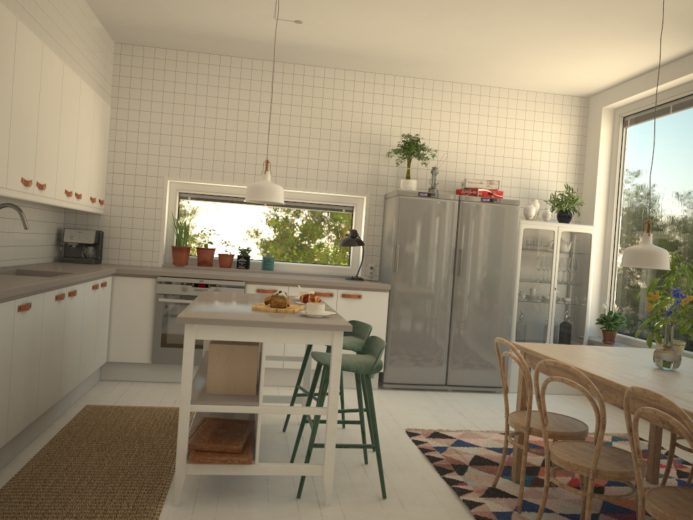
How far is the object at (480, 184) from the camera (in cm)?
560.3
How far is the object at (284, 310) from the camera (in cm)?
324.1
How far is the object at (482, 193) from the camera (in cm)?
560.1
